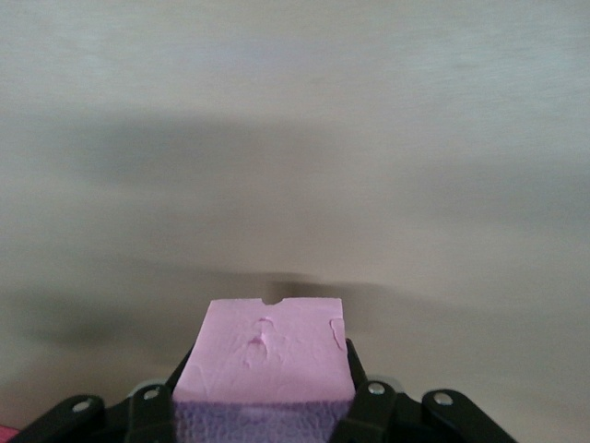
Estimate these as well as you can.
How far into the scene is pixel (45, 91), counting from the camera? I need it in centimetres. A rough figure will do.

Close to 18 cm.

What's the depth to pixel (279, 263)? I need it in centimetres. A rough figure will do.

That's 20 cm.

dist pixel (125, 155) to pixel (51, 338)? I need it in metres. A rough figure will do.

That's roughly 0.14 m.

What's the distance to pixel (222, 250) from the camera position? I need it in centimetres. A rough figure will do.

I'd estimate 20 cm.

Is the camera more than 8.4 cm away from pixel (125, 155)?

yes

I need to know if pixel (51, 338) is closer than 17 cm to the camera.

no

